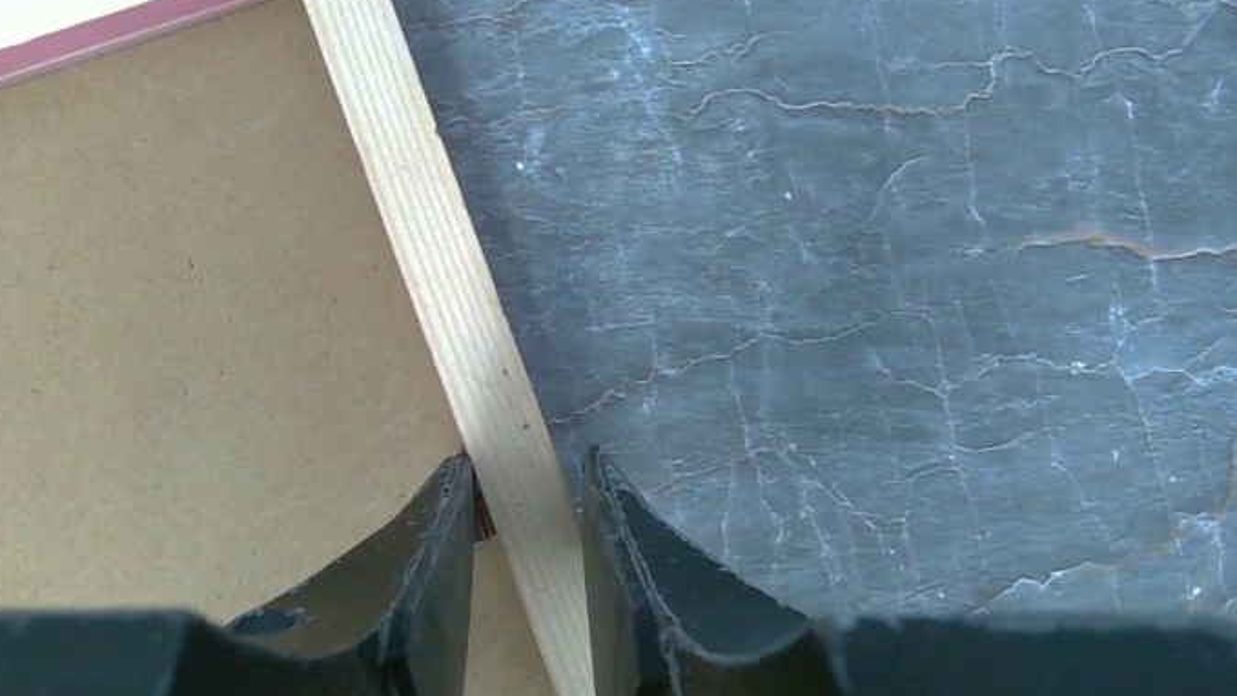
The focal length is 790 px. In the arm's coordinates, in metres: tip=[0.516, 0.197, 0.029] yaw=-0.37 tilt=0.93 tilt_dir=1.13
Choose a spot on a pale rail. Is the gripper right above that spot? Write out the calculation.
Pale rail: at (441, 272)
Going straight down, the gripper lands at: (524, 468)
Offset right in the image ≈ -0.016 m
Offset up in the image ≈ 0.039 m
Image right, in the arm's axes = (cos(yaw), sin(yaw)) = (cos(-0.37), sin(-0.37)) = (0.932, -0.362)
Image up, in the arm's axes = (-sin(yaw), cos(yaw)) = (0.362, 0.932)
Move = offset right · image right + offset up · image up = -0.016 · (0.932, -0.362) + 0.039 · (0.362, 0.932) = (-0.001, 0.042) m
New position = tip + move = (0.516, 0.197) + (-0.001, 0.042) = (0.515, 0.239) m
Length of the move = √((-0.001)² + 0.042²) = 0.042 m
Lined up (within 0.02 m)? 0.042 ≥ 0.02, so no
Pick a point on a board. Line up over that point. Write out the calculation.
Board: at (97, 347)
Going straight down, the gripper lands at: (524, 468)
Offset right in the image ≈ -0.086 m
Offset up in the image ≈ 0.025 m
Image right, in the arm's axes = (cos(yaw), sin(yaw)) = (cos(-0.37), sin(-0.37)) = (0.932, -0.362)
Image up, in the arm's axes = (-sin(yaw), cos(yaw)) = (0.362, 0.932)
Move = offset right · image right + offset up · image up = -0.086 · (0.932, -0.362) + 0.025 · (0.362, 0.932) = (-0.071, 0.054) m
New position = tip + move = (0.516, 0.197) + (-0.071, 0.054) = (0.445, 0.251) m
Length of the move = √((-0.071)² + 0.054²) = 0.089 m
Lined up before the move (within 0.02 m)? 0.089 ≥ 0.02, so no
